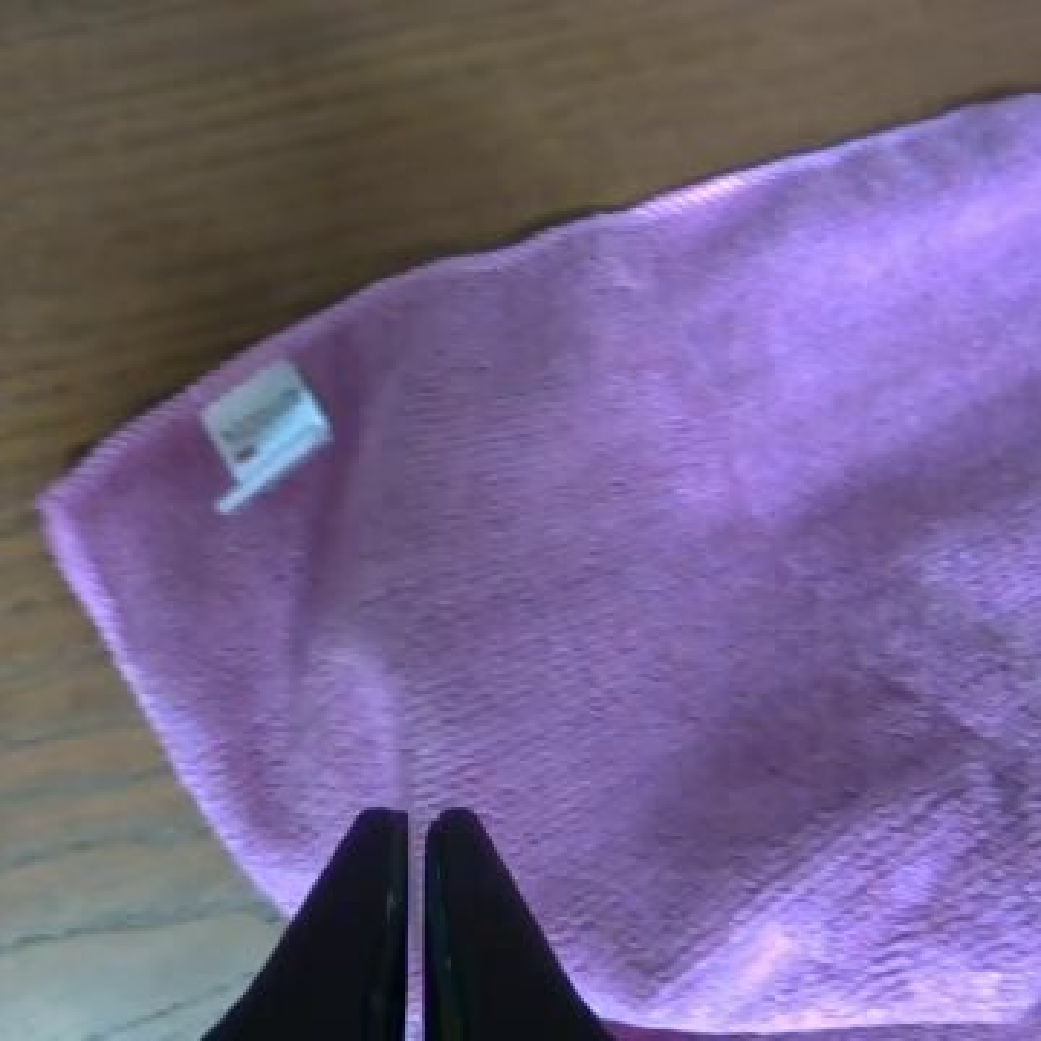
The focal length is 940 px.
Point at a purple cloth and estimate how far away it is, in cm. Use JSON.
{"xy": [782, 568], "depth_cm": 18.6}
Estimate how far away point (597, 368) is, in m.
0.187
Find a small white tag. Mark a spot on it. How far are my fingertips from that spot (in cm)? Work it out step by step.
Where the fingertips would meet: pixel (402, 855), depth ≈ 9.5 cm
Small white tag: pixel (267, 423), depth ≈ 17.4 cm
Ahead = object depth - fingertip depth = 17.4 - 9.5 = 7.9 cm
Right of the fingertips ≈ -2.6 cm
Down from the fingertips ≈ -5.2 cm
Straight-line distance = √(ahead² + right² + down²) = √(7.9² + (-2.6)² + (-5.2)²) = 9.8 cm
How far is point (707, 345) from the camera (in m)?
0.194
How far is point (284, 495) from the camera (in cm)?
17.3
